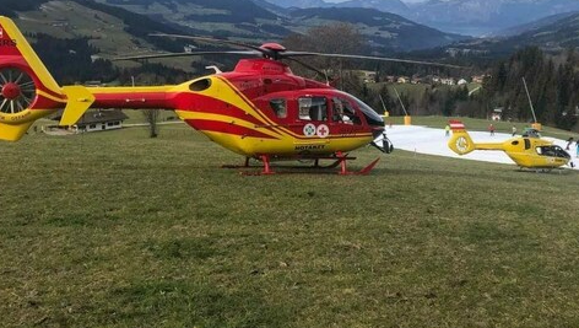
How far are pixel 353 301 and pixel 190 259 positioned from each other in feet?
7.70

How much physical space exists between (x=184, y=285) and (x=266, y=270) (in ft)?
3.66

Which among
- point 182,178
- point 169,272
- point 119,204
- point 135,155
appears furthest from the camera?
point 135,155

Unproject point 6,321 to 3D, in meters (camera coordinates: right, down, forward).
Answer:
(-2.78, 1.54, 5.66)

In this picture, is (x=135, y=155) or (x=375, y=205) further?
(x=135, y=155)

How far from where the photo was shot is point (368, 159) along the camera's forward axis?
77.6 ft

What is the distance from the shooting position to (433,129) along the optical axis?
55761 mm

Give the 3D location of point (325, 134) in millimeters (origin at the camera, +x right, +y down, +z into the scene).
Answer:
(932, -756, 14288)

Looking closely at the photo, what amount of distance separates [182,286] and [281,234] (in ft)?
8.12

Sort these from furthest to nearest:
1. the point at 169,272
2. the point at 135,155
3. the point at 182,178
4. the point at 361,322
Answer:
1. the point at 135,155
2. the point at 182,178
3. the point at 169,272
4. the point at 361,322

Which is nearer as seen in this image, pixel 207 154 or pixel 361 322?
pixel 361 322

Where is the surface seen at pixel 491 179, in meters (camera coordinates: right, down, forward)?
(6.80, 0.54, 18.55)

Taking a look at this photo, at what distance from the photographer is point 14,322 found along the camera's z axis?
5.65 meters

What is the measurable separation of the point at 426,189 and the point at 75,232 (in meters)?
8.32

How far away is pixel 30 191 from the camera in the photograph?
10990 mm

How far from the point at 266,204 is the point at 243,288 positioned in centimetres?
401

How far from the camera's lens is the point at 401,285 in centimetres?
698

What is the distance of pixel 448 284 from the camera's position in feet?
23.2

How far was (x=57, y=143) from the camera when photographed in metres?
20.2

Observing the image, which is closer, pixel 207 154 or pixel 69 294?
pixel 69 294

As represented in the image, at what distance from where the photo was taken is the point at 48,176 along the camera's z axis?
41.2 feet

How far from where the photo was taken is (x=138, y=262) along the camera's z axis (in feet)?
24.2

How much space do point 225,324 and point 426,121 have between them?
63.1 metres
